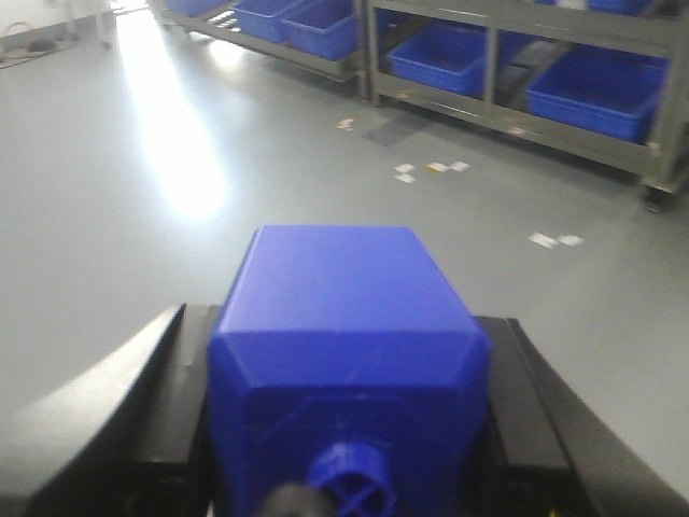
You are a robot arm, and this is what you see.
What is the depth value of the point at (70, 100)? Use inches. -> About 117.6in.
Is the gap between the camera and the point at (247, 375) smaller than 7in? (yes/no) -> yes
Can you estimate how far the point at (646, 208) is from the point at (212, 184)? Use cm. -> approx 158.0cm
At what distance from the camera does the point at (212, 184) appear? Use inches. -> Depth: 84.7in.
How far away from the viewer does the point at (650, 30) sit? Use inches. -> About 62.1in.
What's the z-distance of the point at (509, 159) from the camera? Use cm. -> Around 209.9cm.
